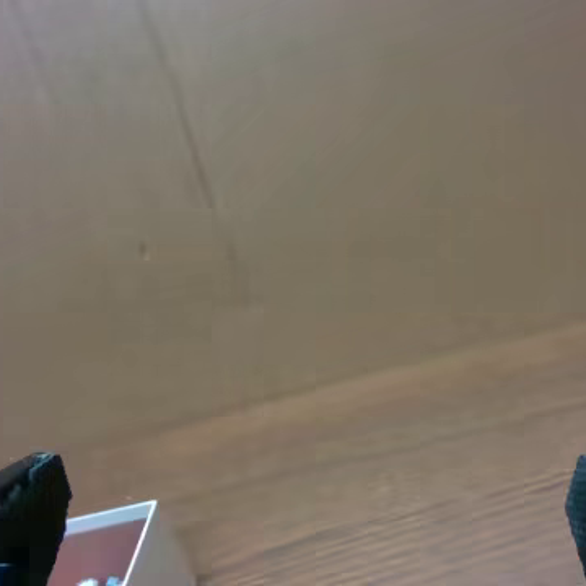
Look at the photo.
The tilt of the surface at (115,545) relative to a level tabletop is 88°.
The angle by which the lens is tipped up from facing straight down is 71°.
